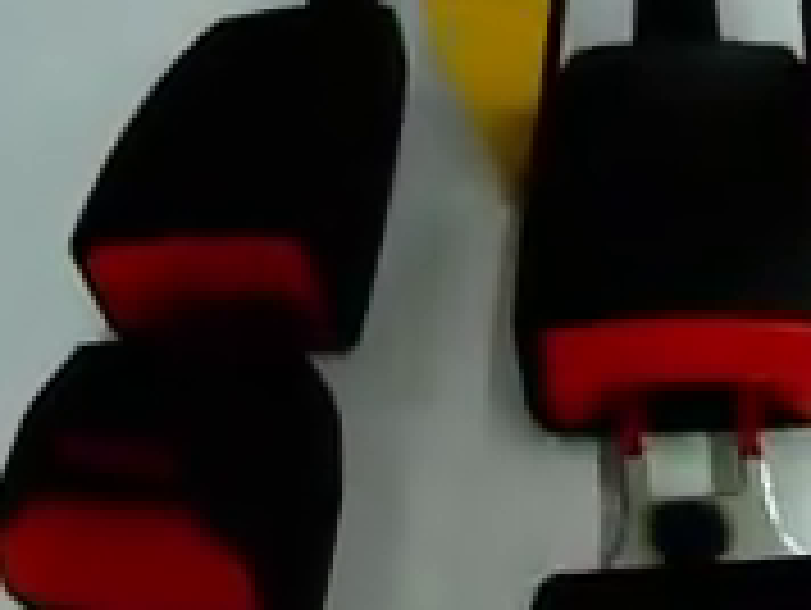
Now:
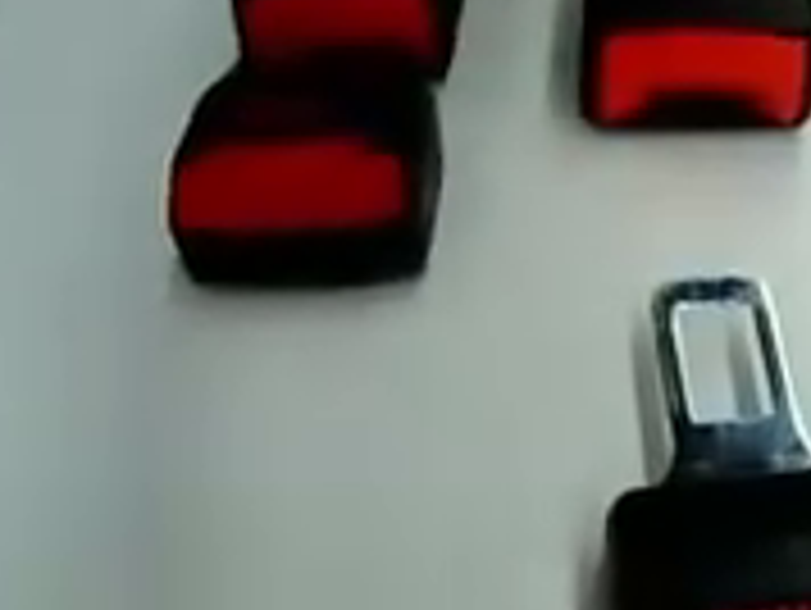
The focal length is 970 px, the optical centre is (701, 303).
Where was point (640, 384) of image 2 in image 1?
out of view
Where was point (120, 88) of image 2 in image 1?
out of view
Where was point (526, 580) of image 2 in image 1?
out of view
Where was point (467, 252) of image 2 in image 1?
out of view
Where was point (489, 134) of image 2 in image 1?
[410, 428]
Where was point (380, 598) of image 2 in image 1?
out of view
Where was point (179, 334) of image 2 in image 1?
out of view
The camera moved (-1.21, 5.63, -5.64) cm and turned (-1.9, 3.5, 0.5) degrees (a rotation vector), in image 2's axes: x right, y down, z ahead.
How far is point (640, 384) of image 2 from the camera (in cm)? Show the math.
In image 1: out of view, so can't triangulate
Depth ≈ 18.6 cm
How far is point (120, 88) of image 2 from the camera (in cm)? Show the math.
In image 1: out of view, so can't triangulate
Depth ≈ 22.0 cm
